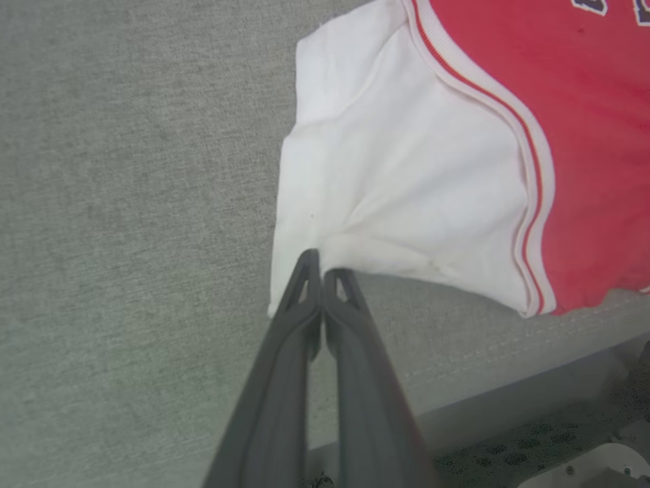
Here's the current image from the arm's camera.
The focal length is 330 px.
- viewer distance to pixel (581,156): 13.8 centimetres
- pixel (525,199) depth estimate: 13.4 centimetres
- distance between pixel (78,375) and pixel (525,199): 18.7 centimetres
- straight-line distance pixel (435,55) to pixel (581,156): 7.9 centimetres
- d(pixel (362,139), pixel (575,312)): 12.1 centimetres
- depth of pixel (362,139): 13.2 centimetres
- pixel (435,55) distance from lens: 14.2 centimetres
